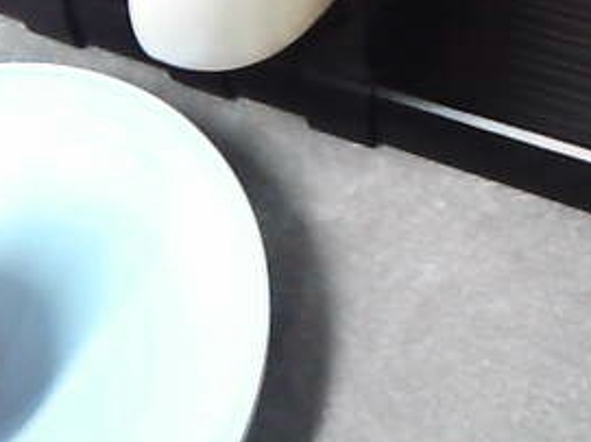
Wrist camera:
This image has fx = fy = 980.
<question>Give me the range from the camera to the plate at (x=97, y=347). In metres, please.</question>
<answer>Approx. 0.283 m.</answer>
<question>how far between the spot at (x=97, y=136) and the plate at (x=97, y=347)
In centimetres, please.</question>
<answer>Approx. 6.9 cm.</answer>
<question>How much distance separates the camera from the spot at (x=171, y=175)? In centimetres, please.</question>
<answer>Approx. 29.6 cm.</answer>
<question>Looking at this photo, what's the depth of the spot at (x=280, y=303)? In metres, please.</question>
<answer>Approx. 0.284 m.</answer>
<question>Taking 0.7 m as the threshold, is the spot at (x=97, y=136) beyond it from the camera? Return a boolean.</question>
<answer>False</answer>
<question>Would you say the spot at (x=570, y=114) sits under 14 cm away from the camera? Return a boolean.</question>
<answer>False</answer>
